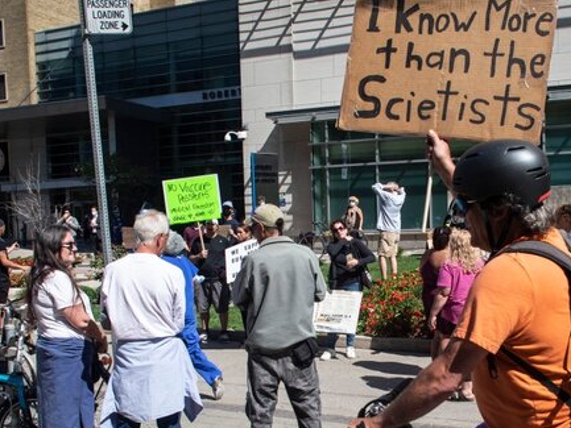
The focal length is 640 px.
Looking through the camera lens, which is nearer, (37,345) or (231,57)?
(37,345)

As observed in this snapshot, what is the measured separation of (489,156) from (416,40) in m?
3.21

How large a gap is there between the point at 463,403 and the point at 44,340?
4014mm

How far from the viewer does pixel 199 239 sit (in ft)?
37.7

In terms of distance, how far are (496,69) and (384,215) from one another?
27.9ft

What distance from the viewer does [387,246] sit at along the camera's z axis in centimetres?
1334

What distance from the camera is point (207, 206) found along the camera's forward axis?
1103cm

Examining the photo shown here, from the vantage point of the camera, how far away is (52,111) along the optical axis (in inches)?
1248

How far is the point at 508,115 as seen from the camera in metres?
4.88

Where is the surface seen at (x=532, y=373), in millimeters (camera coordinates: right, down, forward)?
(779, 504, 1991)

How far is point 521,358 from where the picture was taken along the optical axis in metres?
1.99

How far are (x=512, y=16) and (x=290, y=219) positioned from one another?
18313 millimetres

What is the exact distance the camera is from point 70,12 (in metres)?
43.2

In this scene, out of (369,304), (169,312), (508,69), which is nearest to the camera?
(169,312)

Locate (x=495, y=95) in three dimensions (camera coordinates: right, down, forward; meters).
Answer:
(1.62, -0.92, 4.94)

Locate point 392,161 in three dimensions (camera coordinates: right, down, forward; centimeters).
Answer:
(364, -179, 2170)

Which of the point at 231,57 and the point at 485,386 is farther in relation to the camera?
the point at 231,57

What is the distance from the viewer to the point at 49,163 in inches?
1454

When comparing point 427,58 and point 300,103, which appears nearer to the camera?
point 427,58

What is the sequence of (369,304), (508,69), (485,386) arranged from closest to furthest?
(485,386) < (508,69) < (369,304)

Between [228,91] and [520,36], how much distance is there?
93.4 feet

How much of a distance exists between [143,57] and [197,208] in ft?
85.4

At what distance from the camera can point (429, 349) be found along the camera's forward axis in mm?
8442
